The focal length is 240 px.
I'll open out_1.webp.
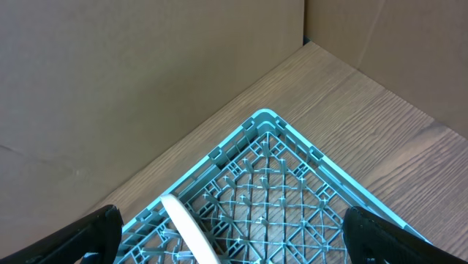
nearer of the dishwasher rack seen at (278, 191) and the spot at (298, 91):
the dishwasher rack seen at (278, 191)
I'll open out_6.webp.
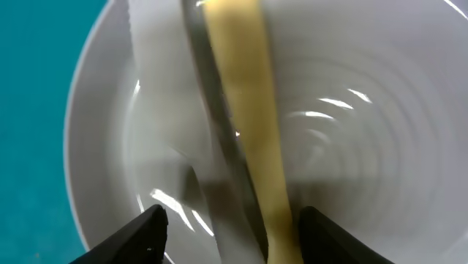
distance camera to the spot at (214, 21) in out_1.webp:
45.7 centimetres
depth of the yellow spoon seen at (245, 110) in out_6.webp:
8.7 centimetres
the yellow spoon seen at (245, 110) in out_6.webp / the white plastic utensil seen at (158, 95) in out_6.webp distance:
3.5 centimetres
